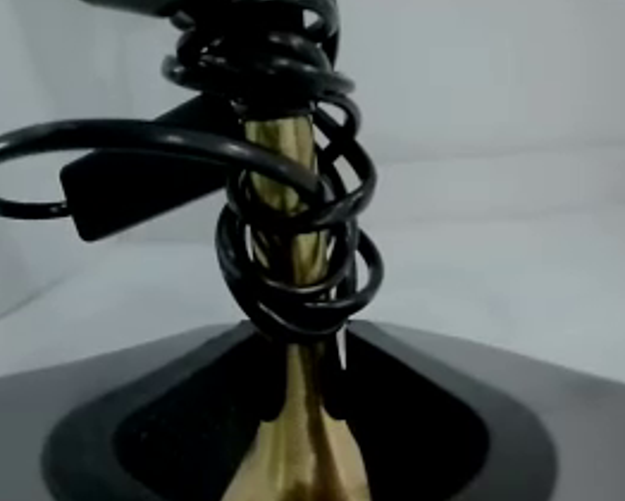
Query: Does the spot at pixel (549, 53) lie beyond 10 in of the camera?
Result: Yes.
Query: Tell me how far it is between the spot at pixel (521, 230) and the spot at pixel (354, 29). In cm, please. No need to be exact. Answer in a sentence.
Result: Taking depth into account, the spot at pixel (521, 230) and the spot at pixel (354, 29) are 37 cm apart.
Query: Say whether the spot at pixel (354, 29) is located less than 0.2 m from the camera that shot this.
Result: No.
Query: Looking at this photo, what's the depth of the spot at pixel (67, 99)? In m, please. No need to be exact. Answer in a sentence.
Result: The estimated depth of the spot at pixel (67, 99) from the camera is 0.39 m.
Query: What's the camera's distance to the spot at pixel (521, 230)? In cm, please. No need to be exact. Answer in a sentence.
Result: The spot at pixel (521, 230) has a depth from the camera of 47 cm.
